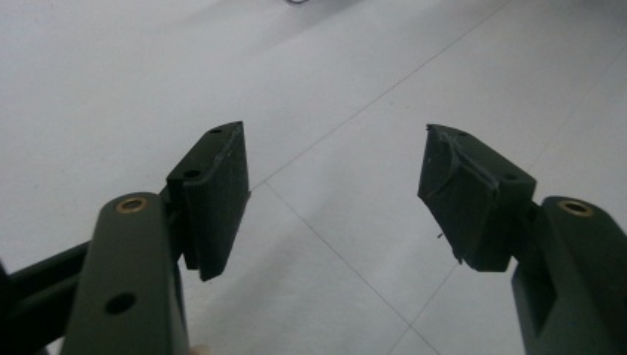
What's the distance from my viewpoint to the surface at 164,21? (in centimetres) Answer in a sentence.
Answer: In camera coordinates, the surface at 164,21 has a depth of 22.5 cm.
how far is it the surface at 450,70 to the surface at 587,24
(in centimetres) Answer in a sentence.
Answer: The surface at 450,70 and the surface at 587,24 are 15.2 cm apart.
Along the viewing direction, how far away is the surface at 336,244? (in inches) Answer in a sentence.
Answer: From the lens, the surface at 336,244 is about 5.8 in away.
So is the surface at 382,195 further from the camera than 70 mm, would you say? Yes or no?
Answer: Yes.
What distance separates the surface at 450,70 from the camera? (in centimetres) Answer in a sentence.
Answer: The surface at 450,70 sits 21.9 cm from the camera.
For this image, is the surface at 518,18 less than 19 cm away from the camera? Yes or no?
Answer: No.
